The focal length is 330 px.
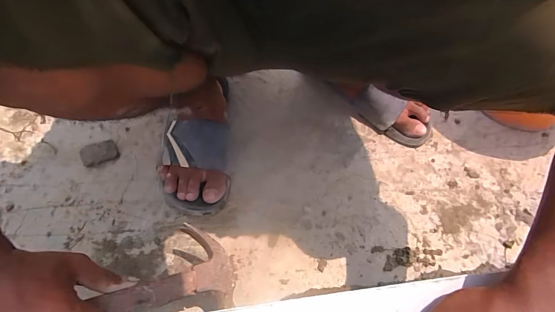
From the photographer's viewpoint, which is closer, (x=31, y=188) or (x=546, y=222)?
(x=546, y=222)

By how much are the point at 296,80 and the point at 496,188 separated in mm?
428

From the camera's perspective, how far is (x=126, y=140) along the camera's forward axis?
58.7 centimetres

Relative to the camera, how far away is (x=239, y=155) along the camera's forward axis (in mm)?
574

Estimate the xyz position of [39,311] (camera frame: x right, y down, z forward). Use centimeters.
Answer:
(-20.3, 13.3, 27.7)

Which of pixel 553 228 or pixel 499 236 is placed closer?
pixel 553 228

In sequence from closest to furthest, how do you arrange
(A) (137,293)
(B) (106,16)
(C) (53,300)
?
(B) (106,16) → (C) (53,300) → (A) (137,293)

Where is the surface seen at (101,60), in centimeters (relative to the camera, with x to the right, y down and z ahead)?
(-10.3, -5.6, 19.0)

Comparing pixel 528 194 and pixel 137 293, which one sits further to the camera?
pixel 528 194

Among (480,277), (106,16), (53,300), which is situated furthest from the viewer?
(53,300)

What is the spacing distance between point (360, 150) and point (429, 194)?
141 mm

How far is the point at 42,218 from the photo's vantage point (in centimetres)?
50.1

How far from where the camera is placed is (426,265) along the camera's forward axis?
498mm

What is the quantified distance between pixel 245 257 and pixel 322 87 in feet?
1.25

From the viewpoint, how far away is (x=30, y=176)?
0.54 m

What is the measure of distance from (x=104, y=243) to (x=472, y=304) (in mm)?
469

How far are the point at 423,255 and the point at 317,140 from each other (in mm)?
265

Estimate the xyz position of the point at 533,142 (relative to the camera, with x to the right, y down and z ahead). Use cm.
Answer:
(50.4, -2.6, 64.3)

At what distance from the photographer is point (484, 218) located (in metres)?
0.55

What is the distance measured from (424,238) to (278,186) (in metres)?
0.25

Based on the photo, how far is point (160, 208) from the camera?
0.52m

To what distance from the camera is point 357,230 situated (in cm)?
52.3

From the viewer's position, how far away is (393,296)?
256 mm
